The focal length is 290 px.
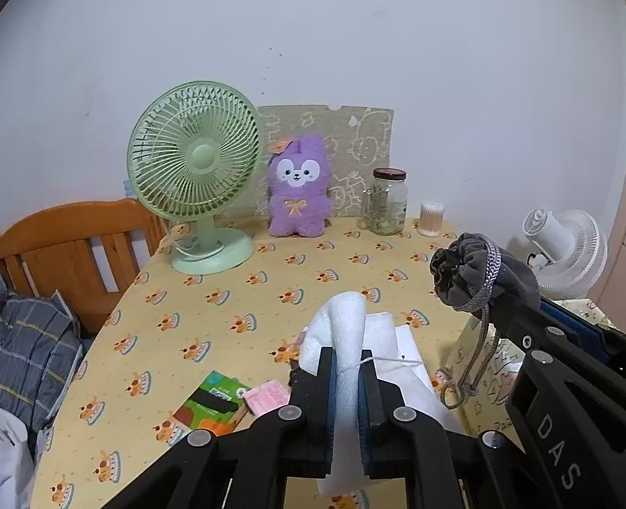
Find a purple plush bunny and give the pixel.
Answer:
(298, 189)

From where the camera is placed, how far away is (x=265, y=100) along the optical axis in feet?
1.959

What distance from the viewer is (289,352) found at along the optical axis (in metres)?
0.335

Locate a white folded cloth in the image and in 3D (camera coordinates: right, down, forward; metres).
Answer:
[347,324], at (0.014, 0.028, 0.115)

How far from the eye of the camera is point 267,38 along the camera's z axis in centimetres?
52.4

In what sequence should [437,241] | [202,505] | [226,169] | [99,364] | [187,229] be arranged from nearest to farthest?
[202,505] → [99,364] → [226,169] → [437,241] → [187,229]

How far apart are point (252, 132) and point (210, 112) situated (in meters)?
0.081

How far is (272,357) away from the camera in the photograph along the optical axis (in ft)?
1.075

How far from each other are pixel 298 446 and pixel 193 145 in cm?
40.3

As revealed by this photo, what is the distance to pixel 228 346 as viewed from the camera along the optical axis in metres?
0.344

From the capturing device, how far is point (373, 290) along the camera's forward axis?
0.448 meters

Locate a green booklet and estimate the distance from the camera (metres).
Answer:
(212, 402), 0.243 metres

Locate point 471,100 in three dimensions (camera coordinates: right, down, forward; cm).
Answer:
(39.4, -41.1, 60.0)

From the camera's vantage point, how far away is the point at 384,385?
8.7 centimetres

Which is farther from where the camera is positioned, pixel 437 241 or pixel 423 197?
pixel 423 197

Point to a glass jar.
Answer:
(387, 201)

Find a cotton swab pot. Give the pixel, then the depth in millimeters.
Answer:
[430, 218], 622 millimeters

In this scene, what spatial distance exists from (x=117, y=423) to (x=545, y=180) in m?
1.147

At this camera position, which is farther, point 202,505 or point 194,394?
point 194,394

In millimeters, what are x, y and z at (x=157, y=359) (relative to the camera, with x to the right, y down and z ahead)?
(-202, 127, 319)

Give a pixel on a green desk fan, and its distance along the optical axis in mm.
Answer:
[195,172], 384 mm

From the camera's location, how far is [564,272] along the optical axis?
0.581 meters

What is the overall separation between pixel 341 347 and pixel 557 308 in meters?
0.103
